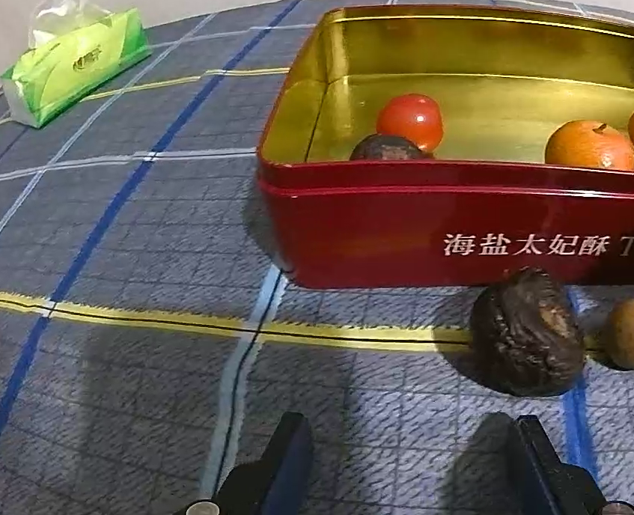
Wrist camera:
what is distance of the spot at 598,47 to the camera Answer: 232 mm
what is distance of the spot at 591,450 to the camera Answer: 104 mm
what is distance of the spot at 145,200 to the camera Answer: 225 mm
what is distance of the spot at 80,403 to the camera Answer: 147 mm
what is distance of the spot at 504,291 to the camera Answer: 115 mm
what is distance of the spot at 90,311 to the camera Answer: 178 mm
